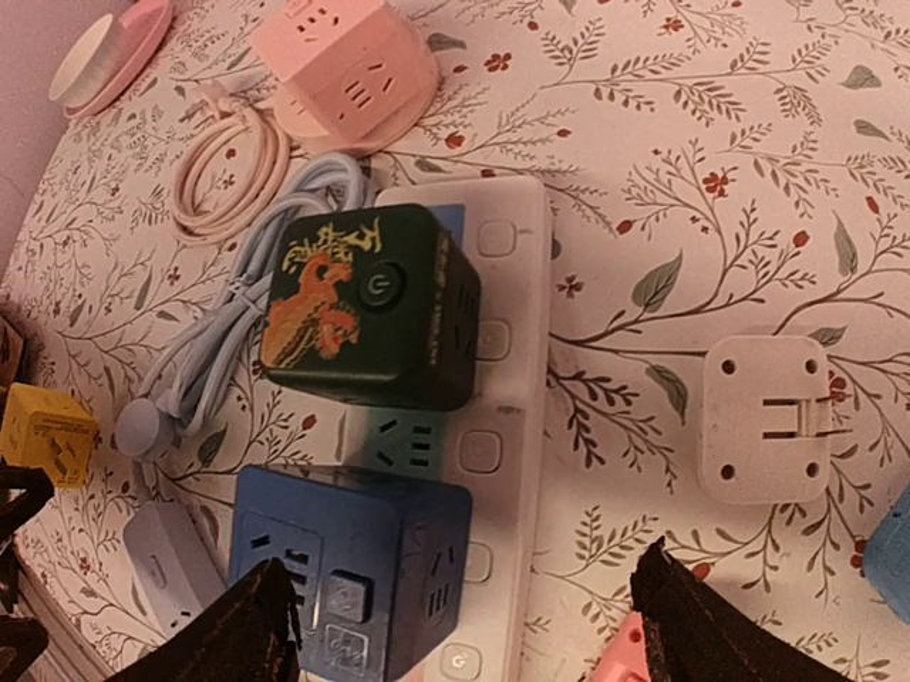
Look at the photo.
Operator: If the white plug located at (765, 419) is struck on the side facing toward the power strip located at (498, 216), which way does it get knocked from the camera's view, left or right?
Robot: right
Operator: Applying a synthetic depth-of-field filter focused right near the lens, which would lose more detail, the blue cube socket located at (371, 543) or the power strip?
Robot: the power strip
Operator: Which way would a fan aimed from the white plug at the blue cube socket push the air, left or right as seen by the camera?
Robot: left
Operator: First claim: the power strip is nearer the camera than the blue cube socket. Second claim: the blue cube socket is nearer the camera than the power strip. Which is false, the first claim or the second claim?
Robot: the first claim
